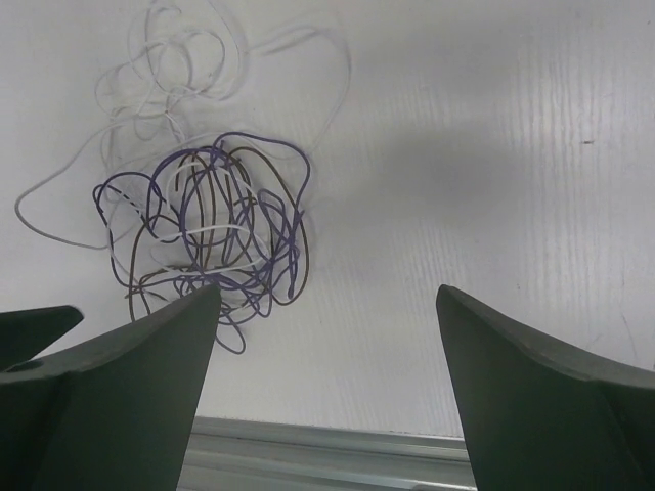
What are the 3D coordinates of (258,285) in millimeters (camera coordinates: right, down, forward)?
(-49, 27, 283)

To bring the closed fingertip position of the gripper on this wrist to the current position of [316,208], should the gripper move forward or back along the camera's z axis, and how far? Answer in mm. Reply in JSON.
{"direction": "forward", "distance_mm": 102}

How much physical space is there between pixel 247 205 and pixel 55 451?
0.214 metres

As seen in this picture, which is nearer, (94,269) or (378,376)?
(378,376)

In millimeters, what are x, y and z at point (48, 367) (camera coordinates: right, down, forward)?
(-51, 22, 71)

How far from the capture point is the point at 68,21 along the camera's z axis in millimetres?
271

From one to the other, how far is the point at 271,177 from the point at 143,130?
10.2cm

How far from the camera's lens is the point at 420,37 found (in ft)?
0.675

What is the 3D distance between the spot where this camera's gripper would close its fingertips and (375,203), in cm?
10.4

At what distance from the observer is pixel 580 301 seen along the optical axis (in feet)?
0.711

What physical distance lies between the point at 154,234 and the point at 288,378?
14.9 cm

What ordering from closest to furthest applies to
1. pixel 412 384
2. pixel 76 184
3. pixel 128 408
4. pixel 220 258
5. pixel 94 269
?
pixel 128 408
pixel 412 384
pixel 220 258
pixel 76 184
pixel 94 269

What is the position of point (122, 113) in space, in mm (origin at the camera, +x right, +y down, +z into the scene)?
(-145, -95, 278)

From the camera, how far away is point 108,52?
268 mm

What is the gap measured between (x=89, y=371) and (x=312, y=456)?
0.289 m

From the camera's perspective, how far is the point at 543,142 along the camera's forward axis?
201 millimetres

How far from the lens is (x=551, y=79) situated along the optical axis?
7.59 inches

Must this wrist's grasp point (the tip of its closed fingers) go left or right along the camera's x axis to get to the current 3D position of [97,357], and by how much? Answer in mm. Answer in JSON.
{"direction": "left", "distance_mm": 45}

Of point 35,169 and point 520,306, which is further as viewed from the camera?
point 35,169

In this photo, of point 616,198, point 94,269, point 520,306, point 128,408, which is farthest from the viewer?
point 94,269

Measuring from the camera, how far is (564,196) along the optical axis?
20.5 centimetres

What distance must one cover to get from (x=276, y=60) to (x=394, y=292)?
0.515ft

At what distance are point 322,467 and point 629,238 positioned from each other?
0.268 m

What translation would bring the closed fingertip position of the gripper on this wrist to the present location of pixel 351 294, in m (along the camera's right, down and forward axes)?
(0.017, 0.013, 0.112)

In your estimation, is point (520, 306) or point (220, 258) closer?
point (520, 306)

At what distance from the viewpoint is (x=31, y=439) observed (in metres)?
0.057

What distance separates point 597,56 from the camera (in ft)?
0.607
